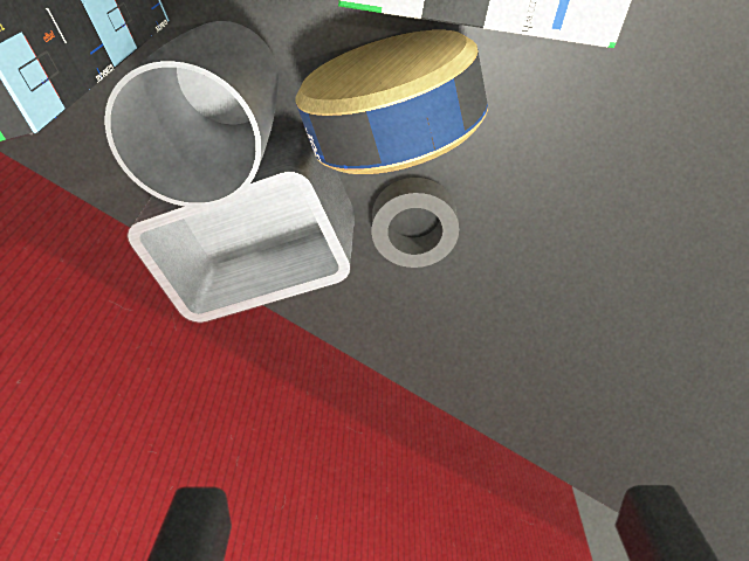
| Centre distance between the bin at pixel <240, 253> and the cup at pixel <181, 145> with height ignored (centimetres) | 8 |
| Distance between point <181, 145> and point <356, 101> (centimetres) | 10 |
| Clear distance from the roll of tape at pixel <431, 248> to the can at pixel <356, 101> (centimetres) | 4 |
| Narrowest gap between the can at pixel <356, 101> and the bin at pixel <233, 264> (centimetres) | 1 |
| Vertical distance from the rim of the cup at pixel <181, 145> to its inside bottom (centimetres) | 8 |
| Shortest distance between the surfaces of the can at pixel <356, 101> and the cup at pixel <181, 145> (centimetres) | 1 |
